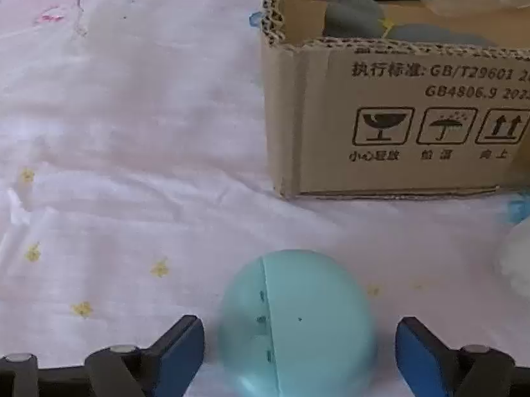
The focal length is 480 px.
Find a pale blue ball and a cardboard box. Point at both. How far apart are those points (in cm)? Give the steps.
Pale blue ball: at (299, 341), depth: about 13.2 cm
Cardboard box: at (434, 116), depth: about 15.8 cm
Difference across the image: about 8.4 cm
Depth difference = 15.8 - 13.2 = 2.6 cm
Total distance = sqrt(difference across the image^2 + depth difference^2) = sqrt(8.4^2 + 2.6^2) = 8.8 cm
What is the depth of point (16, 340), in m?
0.15
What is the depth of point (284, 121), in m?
0.16
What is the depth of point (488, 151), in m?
0.17
